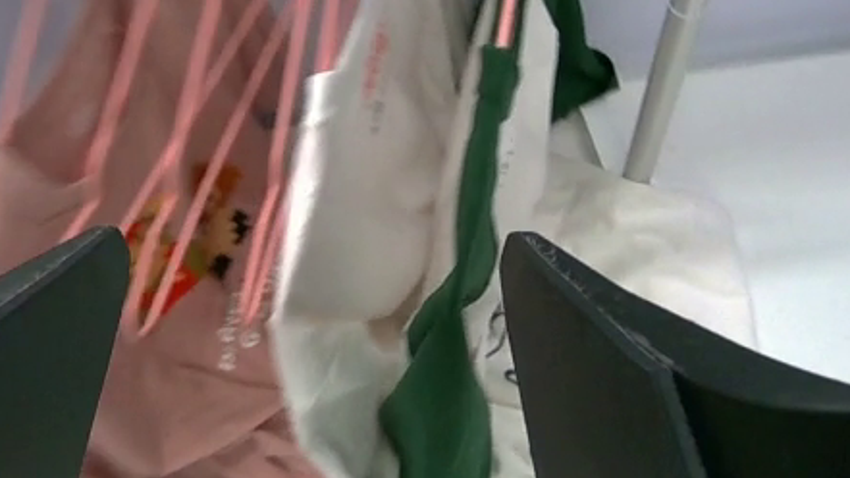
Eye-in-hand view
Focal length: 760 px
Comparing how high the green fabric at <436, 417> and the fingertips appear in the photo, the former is lower.
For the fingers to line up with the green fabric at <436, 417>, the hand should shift 60 mm to the right.
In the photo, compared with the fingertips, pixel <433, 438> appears lower.
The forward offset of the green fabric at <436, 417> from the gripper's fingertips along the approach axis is 72 mm.
